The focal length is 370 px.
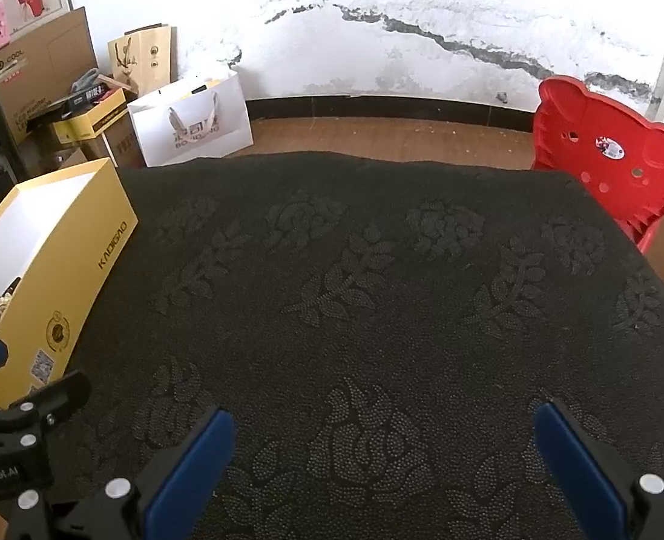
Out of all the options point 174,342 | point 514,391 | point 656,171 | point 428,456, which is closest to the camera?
point 428,456

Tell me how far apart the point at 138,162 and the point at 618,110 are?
174.4 centimetres

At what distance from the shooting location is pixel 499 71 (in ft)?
4.31

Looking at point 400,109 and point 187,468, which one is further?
point 400,109

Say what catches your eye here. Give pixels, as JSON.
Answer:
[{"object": "watch", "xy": [0, 304]}, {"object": "yellow box", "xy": [59, 270]}]

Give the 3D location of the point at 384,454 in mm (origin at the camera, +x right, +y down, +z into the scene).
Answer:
(35, 135, 247)

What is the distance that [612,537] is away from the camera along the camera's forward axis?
0.155 ft

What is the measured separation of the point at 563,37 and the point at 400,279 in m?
1.53

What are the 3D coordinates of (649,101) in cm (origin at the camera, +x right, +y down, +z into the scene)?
(145.6, -87.4, 114.9)

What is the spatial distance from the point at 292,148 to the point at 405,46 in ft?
2.09

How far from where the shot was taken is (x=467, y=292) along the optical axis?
1.117 feet

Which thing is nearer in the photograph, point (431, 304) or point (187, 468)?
point (187, 468)

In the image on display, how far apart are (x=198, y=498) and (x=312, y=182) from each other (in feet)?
1.42

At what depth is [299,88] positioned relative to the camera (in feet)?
5.08

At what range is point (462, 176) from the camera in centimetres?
47.3

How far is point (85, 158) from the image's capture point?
1195 millimetres

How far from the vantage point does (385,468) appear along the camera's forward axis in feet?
0.79

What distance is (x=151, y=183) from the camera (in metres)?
0.54
